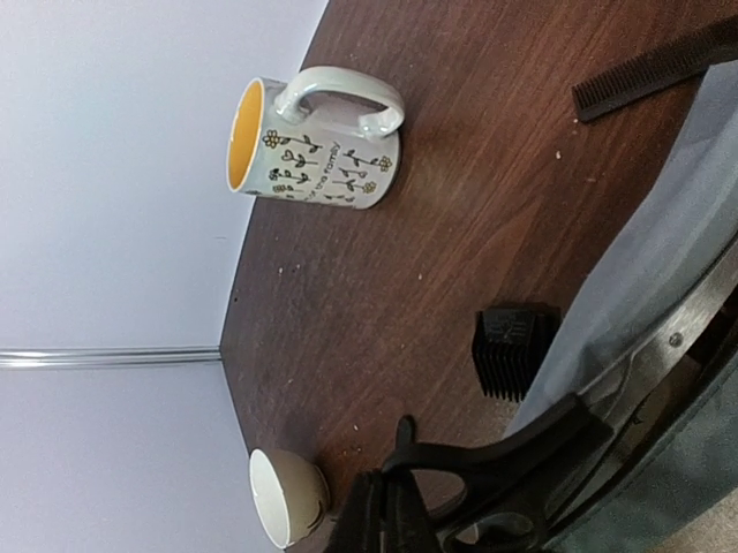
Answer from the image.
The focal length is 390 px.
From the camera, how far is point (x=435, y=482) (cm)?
Somewhere near 25.7 centimeters.
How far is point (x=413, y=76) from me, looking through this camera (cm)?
Close to 28.7 centimeters.
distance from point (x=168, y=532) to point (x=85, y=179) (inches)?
I'd say 23.3 inches.
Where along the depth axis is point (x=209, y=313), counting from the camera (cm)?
Maybe 77.1 centimeters.
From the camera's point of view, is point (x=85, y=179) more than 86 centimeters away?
no
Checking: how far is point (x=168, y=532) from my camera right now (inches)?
Point (x=168, y=532) sits about 19.6 inches away.
